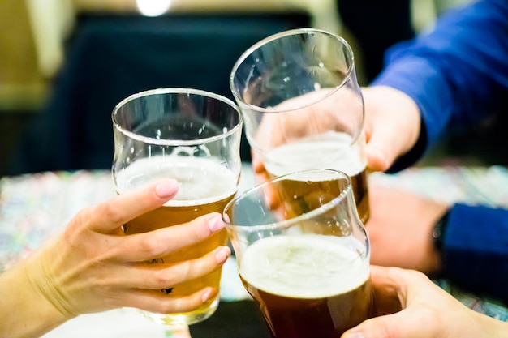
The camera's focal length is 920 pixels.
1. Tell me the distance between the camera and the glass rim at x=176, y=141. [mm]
640 millimetres
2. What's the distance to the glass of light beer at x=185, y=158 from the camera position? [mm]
678 millimetres
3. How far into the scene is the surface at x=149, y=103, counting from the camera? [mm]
694 millimetres
